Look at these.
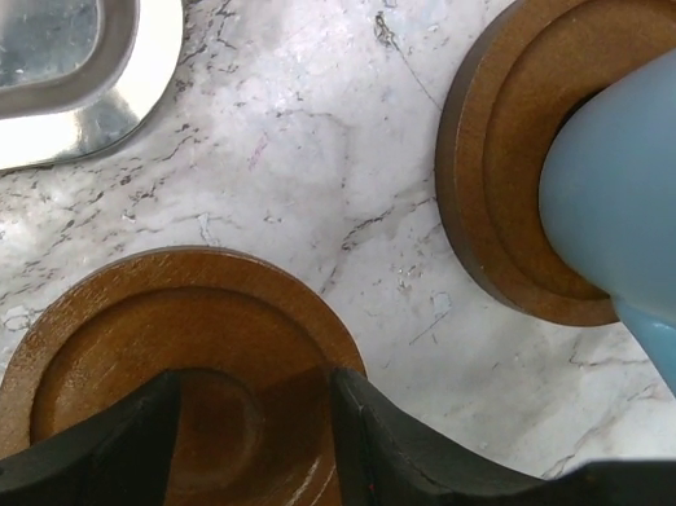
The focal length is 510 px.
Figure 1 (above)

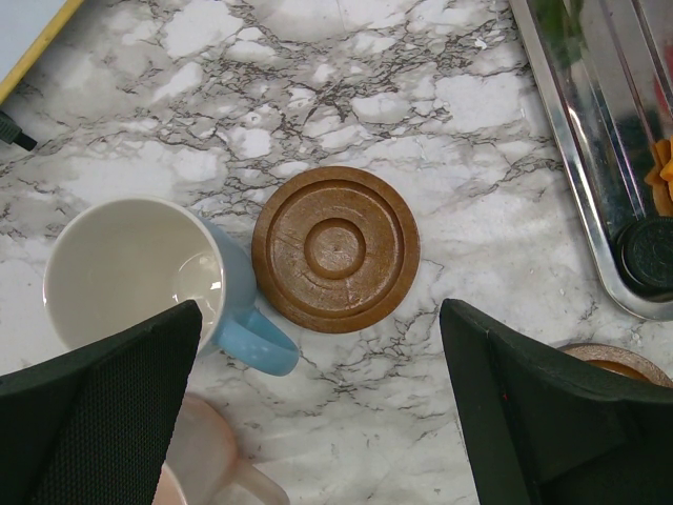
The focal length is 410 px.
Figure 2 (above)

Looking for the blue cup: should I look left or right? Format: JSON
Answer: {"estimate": "left"}
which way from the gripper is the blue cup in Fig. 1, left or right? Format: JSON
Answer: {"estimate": "right"}
